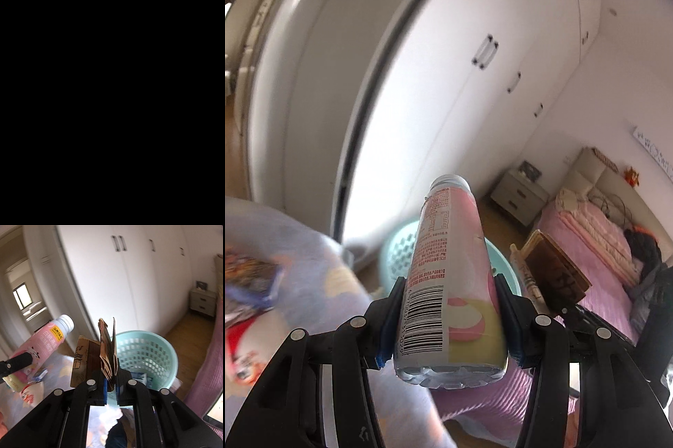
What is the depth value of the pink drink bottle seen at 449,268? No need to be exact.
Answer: Approx. 95mm
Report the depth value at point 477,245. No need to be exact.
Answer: Approx. 114mm
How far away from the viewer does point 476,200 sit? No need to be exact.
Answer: Approx. 2059mm
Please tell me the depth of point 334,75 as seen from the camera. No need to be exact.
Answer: Approx. 430mm
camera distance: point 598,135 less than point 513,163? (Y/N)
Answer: Y
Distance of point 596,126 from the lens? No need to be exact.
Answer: Approx. 1551mm
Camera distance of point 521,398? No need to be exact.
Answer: Approx. 354mm
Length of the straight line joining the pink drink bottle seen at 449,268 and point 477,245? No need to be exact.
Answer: Approx. 26mm
